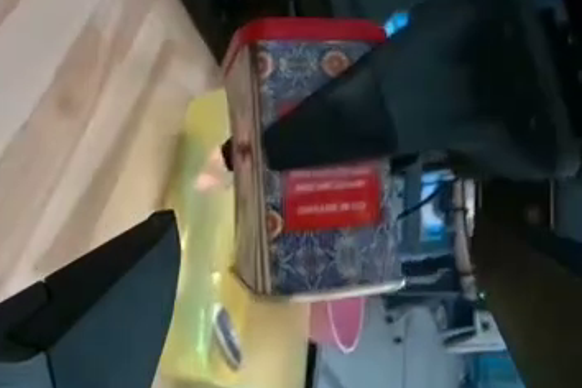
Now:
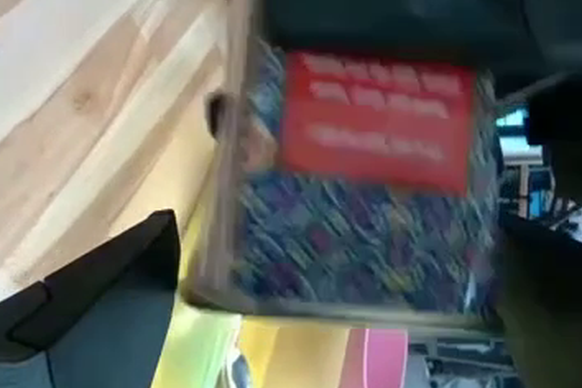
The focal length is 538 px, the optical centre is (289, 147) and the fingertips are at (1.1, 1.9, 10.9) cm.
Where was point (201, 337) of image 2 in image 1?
[195, 299]
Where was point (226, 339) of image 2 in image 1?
[211, 295]
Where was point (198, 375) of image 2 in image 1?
[195, 330]
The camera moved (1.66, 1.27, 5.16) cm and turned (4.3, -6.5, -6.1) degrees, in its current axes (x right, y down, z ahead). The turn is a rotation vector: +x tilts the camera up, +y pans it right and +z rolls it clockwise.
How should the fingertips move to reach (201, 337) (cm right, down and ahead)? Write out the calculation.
Same point in image 1: (195, 299)
Lens distortion: small
Without the rotation = (195, 299) rotated by (-4.3, 6.5, 6.1) degrees = (238, 333)
Parallax in x = 238 - 201 = 37 px
Pixels from centre = 238 - 289 = -51 px
Depth = (focal length * move right - pixels from centre * move ahead) / parallax = (538 * 1.66 - (-51) * 5.16) / 37 = (893.08 - (-263.16)) / 37 = 1156.24 / 37 = 31.2 cm
Right of the camera = (x - centre x) * depth / focal length = (201 - 289) * 31.2 / 538 = -5.1 cm
Down from the camera = (y - centre y) * depth / focal length = (337 - 147) * 31.2 / 538 = 11.0 cm
From the fingertips = (right, down, depth) - fingertips = (-5.1, 11.0, 31.2) - (1.1, 1.9, 10.9) = (-6.2, 9.1, 20.3) cm
Between the fingers? no
